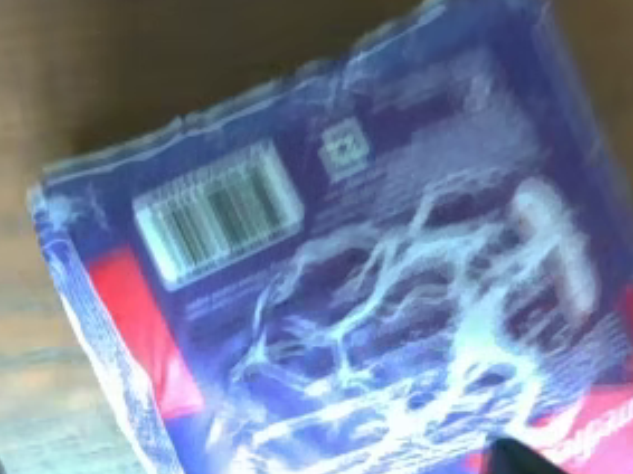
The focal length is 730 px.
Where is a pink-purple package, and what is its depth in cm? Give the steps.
Pixel: (350, 258)
Opposite edges: (130, 439), (631, 212)
Apparent size = sqrt((631 - 130)^2 + (439 - 212)^2) = 550 px
Physical size: about 12.4 cm
Depth = focal length * physical size / apparent size = 730 * 12.4 / 550 = 16.5 cm
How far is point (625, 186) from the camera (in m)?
0.230
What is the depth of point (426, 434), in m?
0.159
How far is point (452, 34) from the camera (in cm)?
16.1
